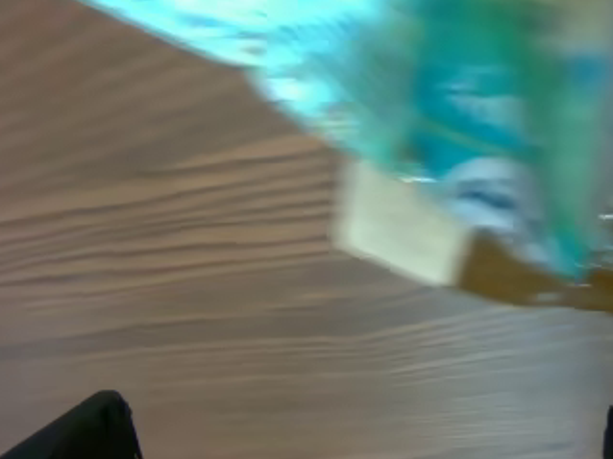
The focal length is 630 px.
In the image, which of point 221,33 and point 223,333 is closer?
point 221,33

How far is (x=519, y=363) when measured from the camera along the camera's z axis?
0.248 metres

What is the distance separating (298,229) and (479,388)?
0.103 meters

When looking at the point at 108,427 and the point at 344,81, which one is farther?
the point at 344,81

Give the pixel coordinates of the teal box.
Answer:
(515, 106)

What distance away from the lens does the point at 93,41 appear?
23.2 cm

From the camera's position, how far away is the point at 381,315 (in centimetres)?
25.7

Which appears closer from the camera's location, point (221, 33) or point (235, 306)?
point (221, 33)

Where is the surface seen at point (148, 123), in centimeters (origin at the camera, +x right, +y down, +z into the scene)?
(-5.8, -4.0, 24.3)

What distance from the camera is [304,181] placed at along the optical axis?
0.235 meters

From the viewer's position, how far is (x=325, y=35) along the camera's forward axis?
0.590 ft

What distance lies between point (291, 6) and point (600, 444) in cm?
21.8

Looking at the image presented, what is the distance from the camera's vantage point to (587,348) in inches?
9.23

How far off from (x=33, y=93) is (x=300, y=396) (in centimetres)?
17.1

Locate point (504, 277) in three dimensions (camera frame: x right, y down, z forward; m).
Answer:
(0.071, 0.017, 0.216)

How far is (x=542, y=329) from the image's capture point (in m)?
0.236

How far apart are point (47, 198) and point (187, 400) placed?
117 mm

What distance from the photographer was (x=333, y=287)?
0.256 metres
